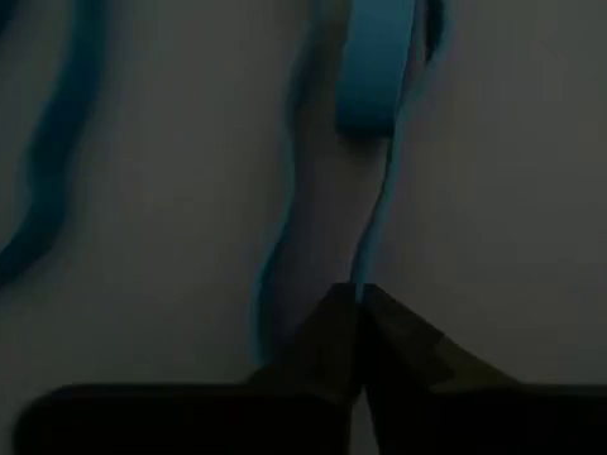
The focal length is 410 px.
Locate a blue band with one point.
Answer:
(372, 76)

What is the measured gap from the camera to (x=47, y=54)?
13.0cm

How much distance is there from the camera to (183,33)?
0.130 m

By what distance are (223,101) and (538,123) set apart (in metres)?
0.096

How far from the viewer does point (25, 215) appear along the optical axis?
0.382 ft

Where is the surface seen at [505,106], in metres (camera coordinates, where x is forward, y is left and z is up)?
(0.123, -0.062, 0.037)

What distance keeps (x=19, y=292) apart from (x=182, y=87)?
7.4 centimetres

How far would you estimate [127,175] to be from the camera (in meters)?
0.122

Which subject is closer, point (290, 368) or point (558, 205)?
point (290, 368)

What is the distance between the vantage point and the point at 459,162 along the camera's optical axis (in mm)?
120

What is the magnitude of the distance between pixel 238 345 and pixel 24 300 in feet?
0.199

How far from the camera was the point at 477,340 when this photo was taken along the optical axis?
111 millimetres

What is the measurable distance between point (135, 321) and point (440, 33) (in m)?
0.123

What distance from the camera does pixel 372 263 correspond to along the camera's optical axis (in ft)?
0.378

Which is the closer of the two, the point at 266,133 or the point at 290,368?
the point at 290,368

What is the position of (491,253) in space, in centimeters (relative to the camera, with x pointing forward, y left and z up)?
(11.5, -5.3, -0.7)

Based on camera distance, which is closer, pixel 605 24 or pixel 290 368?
pixel 290 368

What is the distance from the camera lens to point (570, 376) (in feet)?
0.355
